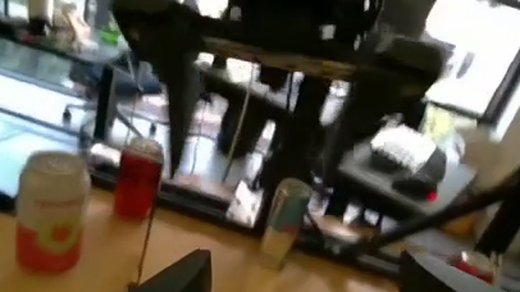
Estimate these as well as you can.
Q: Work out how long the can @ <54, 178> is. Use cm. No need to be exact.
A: 13
